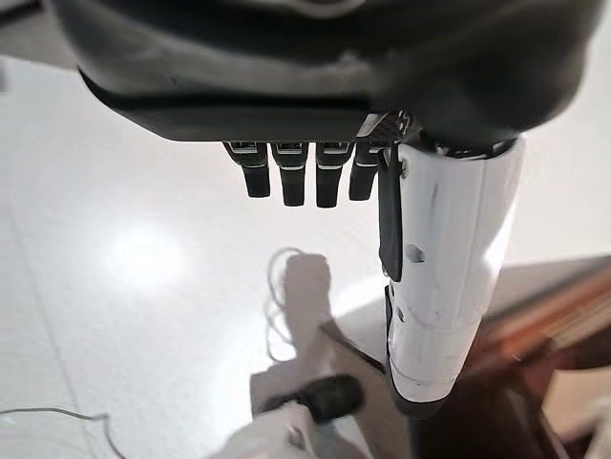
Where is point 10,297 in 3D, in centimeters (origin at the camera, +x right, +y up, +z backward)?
(-54.5, -13.1, -55.1)

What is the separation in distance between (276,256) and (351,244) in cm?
15.3

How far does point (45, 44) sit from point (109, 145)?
0.331 m

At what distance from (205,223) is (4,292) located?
0.369 m

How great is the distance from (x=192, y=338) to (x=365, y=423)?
32.3cm

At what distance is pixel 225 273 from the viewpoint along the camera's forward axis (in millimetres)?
587

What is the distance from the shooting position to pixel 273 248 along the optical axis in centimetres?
61.1

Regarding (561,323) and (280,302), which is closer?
(561,323)

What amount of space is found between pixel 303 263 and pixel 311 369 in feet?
0.617

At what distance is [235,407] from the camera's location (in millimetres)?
505

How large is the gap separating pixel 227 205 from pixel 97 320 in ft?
1.009

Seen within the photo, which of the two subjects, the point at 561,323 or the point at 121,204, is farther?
the point at 121,204

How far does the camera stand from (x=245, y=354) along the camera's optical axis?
535 mm

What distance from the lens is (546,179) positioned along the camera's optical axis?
719 millimetres

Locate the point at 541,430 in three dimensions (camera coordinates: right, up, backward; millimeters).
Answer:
(414, -372, -554)

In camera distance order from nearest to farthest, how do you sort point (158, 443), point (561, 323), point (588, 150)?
point (561, 323) → point (158, 443) → point (588, 150)

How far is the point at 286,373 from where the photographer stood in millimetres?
527

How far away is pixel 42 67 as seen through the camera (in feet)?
2.398

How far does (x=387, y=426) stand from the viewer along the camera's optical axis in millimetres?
505

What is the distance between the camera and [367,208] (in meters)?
0.655

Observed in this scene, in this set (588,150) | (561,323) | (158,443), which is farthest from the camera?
(588,150)

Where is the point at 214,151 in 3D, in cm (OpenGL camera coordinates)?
(-22.1, 16.3, -68.7)
